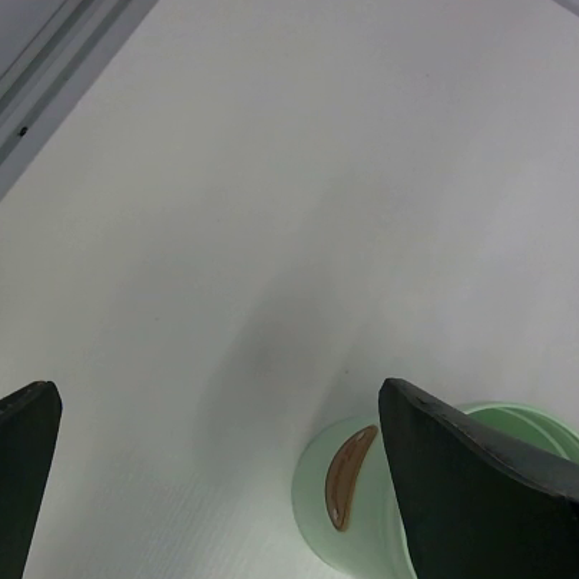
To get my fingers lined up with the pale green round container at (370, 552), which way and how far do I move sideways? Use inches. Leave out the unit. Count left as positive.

-2.9

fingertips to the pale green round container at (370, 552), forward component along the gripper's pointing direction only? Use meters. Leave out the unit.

0.005

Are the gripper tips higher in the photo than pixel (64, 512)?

yes

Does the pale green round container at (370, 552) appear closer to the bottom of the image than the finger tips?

yes

